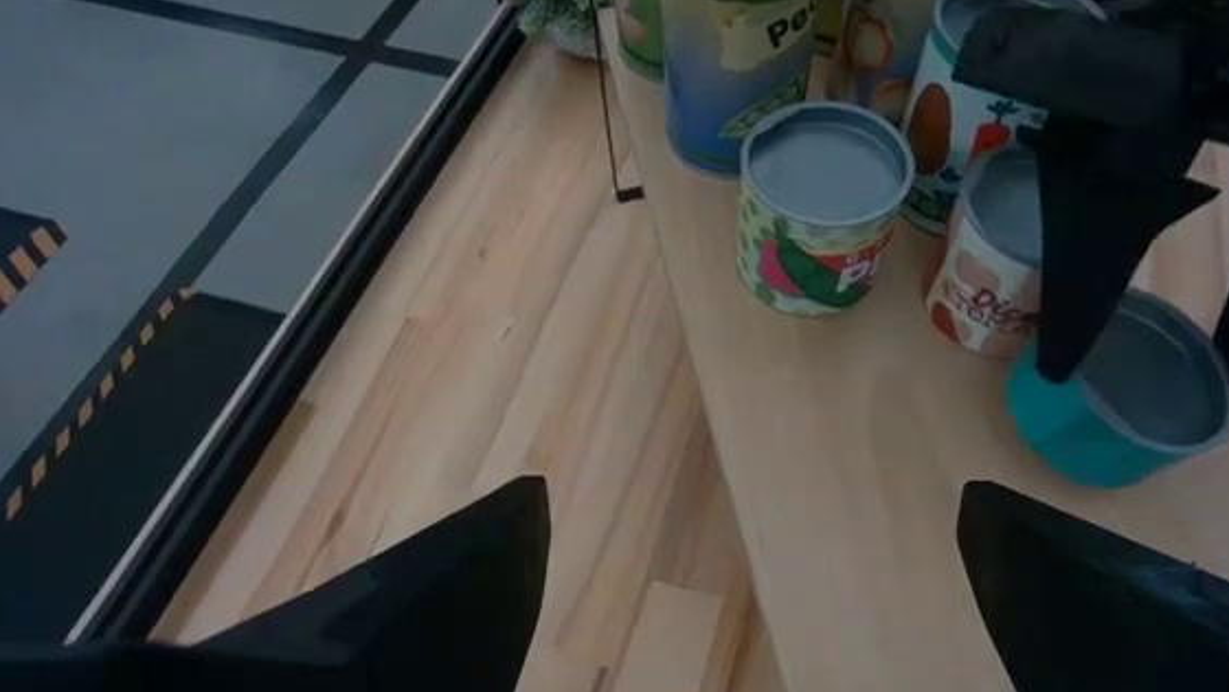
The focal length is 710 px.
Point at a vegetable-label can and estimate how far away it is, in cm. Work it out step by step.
Pixel: (960, 117)
Opposite edges: (920, 70), (1025, 124)
Size in the image = sqrt((1025 - 920)^2 + (124 - 70)^2) = 118 px
Real size ≈ 4.5 cm
Distance = focal length * real size / size in the image = 710 * 4.5 / 118 = 27.1 cm
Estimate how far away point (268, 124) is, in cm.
188.9
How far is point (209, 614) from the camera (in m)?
0.387
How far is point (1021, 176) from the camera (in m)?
0.267
